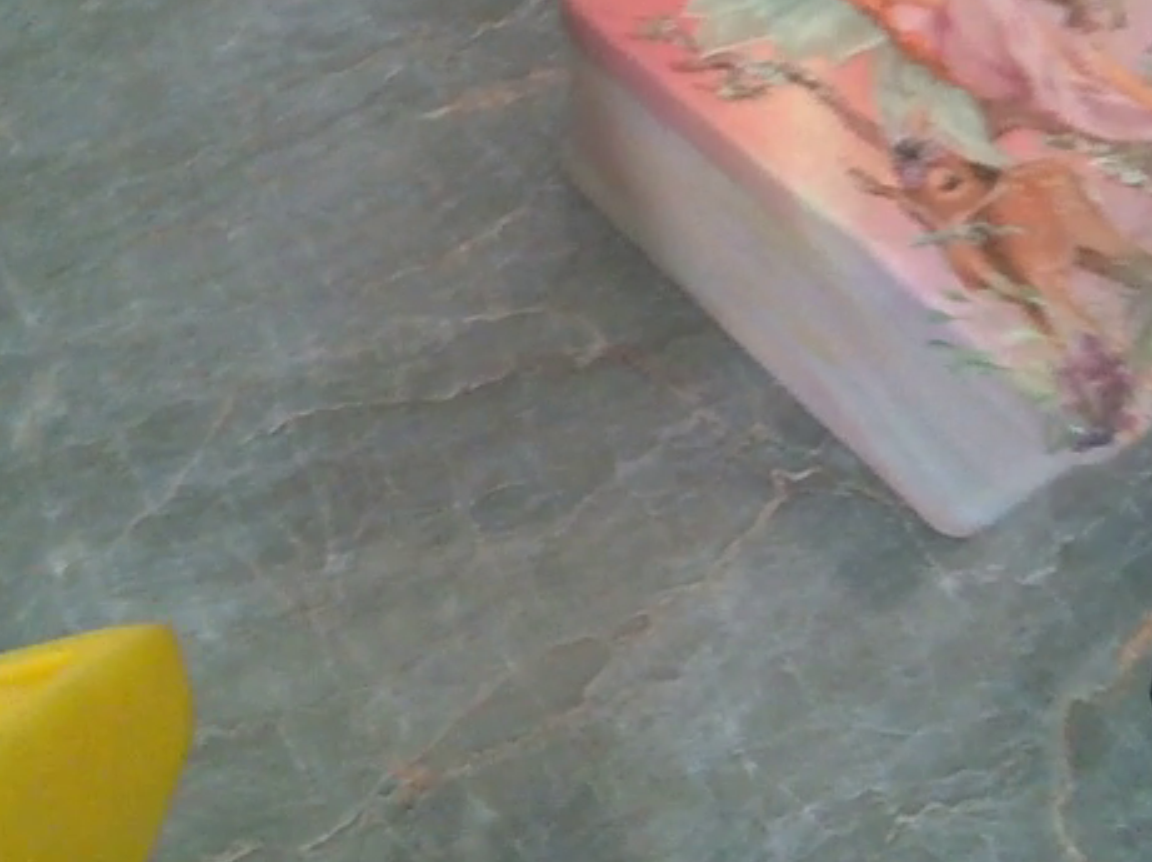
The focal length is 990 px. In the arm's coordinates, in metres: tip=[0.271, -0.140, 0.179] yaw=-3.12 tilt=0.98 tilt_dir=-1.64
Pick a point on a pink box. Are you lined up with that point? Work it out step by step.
Pink box: pixel (980, 86)
Where the gripper would land if lowered straight down: (584, 769)
Offset right in the image ~ 0.090 m
Offset up in the image ~ 0.148 m
Image right, in the arm's axes = (cos(yaw), sin(yaw)) = (cos(-3.12), sin(-3.12)) = (-1.000, -0.022)
Image up, in the arm's axes = (-sin(yaw), cos(yaw)) = (0.022, -1.000)
Move = offset right * image right + offset up * image up = 0.090 * (-1.000, -0.022) + 0.148 * (0.022, -1.000) = (-0.087, -0.150) m
New position = tip + move = (0.271, -0.140) + (-0.087, -0.150) = (0.184, -0.290) m
Distance to move = sqrt((-0.087)**2 + (-0.150)**2) = 0.173 m
Lined up (within 0.02 m)? 0.173 >= 0.02, so no
